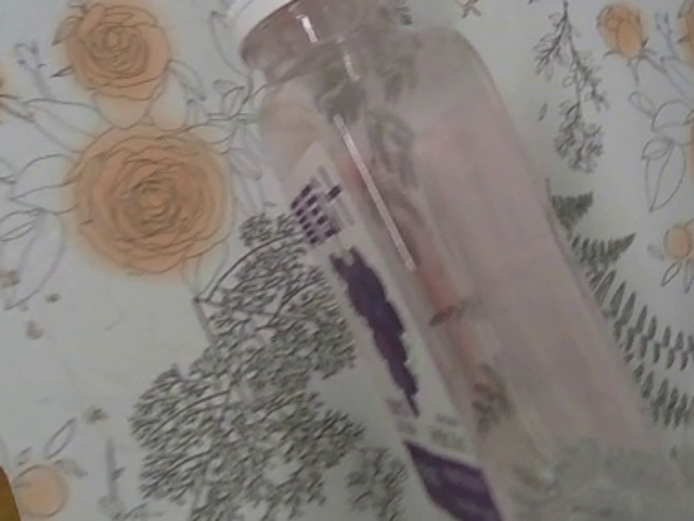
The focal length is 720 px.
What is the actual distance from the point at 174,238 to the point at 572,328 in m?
0.104

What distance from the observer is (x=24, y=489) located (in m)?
0.179

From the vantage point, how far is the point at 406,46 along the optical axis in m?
0.153

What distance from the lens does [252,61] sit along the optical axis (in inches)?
6.69

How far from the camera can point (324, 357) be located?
0.200 metres

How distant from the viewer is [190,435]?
189mm

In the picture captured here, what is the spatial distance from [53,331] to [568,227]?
151mm

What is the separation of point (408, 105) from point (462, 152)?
0.049 feet

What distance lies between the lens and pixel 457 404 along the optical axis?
0.148 meters

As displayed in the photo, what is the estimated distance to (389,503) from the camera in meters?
0.200

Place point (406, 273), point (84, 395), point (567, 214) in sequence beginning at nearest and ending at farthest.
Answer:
point (406, 273), point (84, 395), point (567, 214)

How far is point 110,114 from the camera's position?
19.3 centimetres

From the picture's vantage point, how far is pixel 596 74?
23.1 centimetres

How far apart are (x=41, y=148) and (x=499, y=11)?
0.143 metres

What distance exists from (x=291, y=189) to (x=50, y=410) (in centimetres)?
8.1

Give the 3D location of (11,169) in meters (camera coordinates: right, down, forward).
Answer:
(-0.086, -0.023, 0.186)

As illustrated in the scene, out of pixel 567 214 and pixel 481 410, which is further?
pixel 567 214

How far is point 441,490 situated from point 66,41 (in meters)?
0.152

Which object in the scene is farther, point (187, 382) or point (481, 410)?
point (187, 382)

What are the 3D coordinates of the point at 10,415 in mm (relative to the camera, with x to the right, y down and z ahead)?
(-82, 38, 180)

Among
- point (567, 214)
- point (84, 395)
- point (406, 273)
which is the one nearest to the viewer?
point (406, 273)

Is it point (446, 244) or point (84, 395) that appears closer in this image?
point (446, 244)

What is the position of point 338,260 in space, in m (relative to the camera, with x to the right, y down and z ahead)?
(-0.002, 0.000, 0.177)
